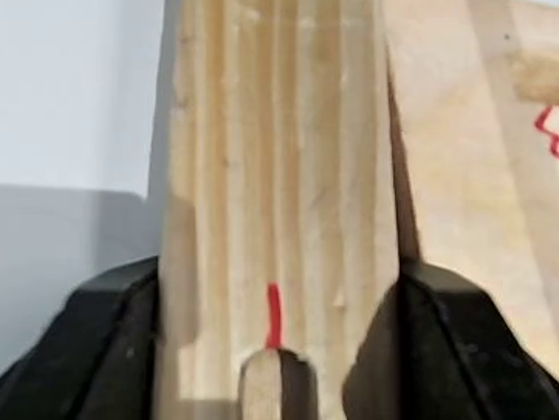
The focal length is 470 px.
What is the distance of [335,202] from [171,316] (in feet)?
0.122

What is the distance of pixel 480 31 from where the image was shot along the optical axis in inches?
4.98

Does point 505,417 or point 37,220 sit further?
point 37,220

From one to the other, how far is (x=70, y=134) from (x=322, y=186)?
0.072 meters

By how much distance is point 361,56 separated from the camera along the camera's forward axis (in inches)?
4.01

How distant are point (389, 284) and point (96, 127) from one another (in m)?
0.088

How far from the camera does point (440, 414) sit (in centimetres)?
6.6

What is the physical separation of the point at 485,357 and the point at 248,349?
0.037m

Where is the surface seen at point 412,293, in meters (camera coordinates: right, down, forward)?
(0.023, 0.014, 0.079)

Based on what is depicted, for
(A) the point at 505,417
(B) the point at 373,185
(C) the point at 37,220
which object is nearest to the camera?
(A) the point at 505,417

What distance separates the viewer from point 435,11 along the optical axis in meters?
0.127

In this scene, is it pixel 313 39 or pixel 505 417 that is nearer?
pixel 505 417

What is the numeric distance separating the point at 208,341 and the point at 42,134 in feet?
0.253

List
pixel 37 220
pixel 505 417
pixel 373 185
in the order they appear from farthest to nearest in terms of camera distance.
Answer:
pixel 37 220, pixel 373 185, pixel 505 417

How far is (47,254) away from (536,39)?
0.453 ft

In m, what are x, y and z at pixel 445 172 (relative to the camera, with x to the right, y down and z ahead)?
(0.038, -0.009, 0.110)

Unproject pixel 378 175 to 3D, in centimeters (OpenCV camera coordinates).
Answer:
(1.9, -0.7, 9.2)

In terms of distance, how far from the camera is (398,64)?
12.0 centimetres

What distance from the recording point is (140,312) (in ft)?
0.247

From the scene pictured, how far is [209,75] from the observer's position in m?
0.098

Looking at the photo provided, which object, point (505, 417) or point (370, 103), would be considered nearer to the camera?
point (505, 417)

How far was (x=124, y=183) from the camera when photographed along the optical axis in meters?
0.123

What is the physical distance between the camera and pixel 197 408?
0.245 feet
